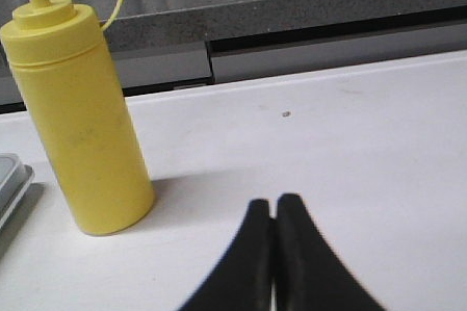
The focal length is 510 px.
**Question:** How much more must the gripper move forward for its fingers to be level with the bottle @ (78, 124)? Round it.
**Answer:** 21 cm

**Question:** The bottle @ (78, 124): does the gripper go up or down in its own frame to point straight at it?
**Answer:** down

